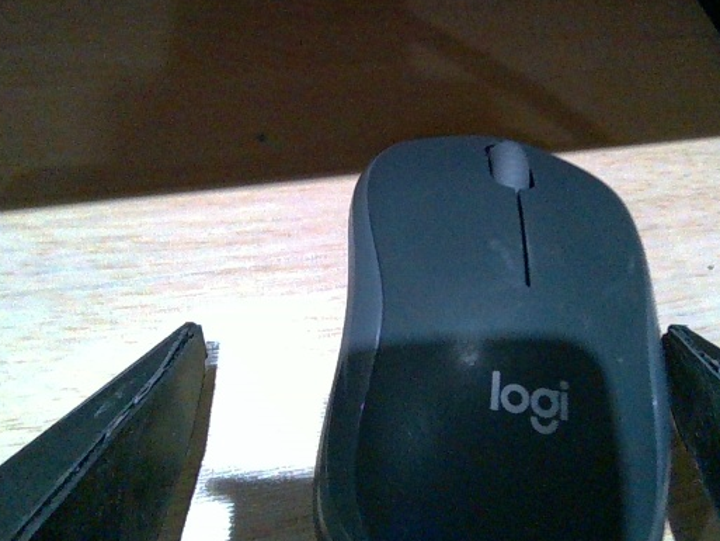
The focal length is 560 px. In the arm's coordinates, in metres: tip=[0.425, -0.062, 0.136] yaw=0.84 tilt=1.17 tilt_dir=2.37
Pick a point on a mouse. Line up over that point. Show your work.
Mouse: pixel (494, 356)
Where the gripper would land: (426, 345)
Offset right in the picture ≈ 0.009 m
Offset up in the picture ≈ -0.007 m
Picture right, in the arm's axes = (cos(yaw), sin(yaw)) = (cos(0.84), sin(0.84)) = (0.667, 0.745)
Picture up, in the arm's axes = (-sin(yaw), cos(yaw)) = (-0.745, 0.667)
Move = offset right × picture right + offset up × picture up = 0.009 × (0.667, 0.745) + (-0.007) × (-0.745, 0.667) = (0.011, 0.002) m
Target = tip + move = (0.425, -0.062) + (0.011, 0.002) = (0.436, -0.060) m
Length of the move = √(0.011² + 0.002²) = 0.011 m
Lined up to begin with (within 0.02 m)? 0.011 < 0.02, so yes
